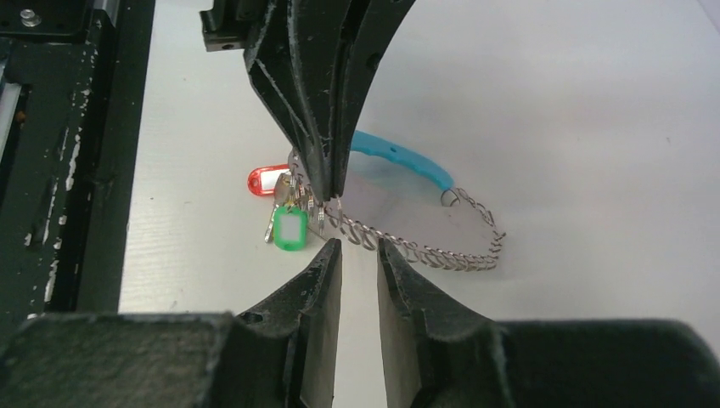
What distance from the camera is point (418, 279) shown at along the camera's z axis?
0.326ft

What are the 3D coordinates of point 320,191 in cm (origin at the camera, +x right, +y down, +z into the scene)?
(-2.3, -0.7, 19.7)

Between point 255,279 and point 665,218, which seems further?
point 665,218

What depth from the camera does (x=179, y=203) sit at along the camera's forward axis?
27.6cm

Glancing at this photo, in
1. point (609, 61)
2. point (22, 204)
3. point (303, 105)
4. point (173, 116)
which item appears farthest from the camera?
point (609, 61)

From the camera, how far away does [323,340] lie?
0.076 m

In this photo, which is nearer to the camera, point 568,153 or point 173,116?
point 173,116

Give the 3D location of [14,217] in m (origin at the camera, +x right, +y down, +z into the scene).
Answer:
(-0.242, 0.009, 0.251)

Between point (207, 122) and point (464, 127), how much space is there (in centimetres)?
23.4

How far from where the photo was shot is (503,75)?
389 mm

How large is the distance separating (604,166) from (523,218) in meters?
0.119

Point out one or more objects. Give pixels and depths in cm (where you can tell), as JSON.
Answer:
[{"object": "keyring", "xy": [424, 252]}, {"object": "green tag", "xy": [289, 229], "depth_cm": 25.8}, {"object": "red tag", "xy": [266, 180], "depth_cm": 28.6}]

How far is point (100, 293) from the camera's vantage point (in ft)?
0.824

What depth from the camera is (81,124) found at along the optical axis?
0.285 meters

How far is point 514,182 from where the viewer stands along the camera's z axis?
0.337 m

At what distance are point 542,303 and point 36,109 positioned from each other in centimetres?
43.2

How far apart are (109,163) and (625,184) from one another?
46.7 centimetres

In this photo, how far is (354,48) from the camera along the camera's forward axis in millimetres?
147
